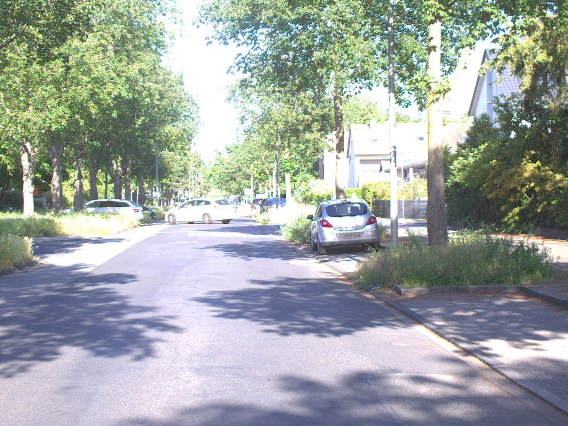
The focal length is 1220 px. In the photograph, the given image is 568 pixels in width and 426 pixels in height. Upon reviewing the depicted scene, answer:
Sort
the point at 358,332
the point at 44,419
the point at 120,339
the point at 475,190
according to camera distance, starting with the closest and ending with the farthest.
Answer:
the point at 44,419
the point at 120,339
the point at 358,332
the point at 475,190

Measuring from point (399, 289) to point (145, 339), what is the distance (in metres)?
8.40

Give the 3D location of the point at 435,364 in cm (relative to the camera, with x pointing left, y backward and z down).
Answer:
(-144, -1157, 143)

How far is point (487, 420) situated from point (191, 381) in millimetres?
2563

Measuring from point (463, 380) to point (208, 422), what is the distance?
312 cm

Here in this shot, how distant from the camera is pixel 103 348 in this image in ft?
40.1

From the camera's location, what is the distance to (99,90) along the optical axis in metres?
46.3

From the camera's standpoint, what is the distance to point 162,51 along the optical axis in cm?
6084

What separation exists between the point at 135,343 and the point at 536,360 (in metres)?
3.99

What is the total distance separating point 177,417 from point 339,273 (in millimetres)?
16967

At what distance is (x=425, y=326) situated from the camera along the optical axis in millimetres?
15333

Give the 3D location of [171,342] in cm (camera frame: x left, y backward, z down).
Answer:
(116, -1258, 133)

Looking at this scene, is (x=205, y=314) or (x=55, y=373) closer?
(x=55, y=373)

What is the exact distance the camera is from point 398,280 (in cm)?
2060

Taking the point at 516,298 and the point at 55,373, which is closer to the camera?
the point at 55,373

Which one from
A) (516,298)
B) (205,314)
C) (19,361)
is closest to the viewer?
(19,361)

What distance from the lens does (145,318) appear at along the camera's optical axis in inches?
596

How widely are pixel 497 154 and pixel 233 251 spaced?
13.0 metres

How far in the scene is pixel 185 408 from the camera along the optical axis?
8.81 m

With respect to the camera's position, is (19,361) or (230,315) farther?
(230,315)

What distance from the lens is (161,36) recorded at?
58575mm

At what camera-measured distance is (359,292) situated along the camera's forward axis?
2027 cm

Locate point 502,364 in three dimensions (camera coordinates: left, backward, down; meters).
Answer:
(-2.04, -11.43, 1.40)
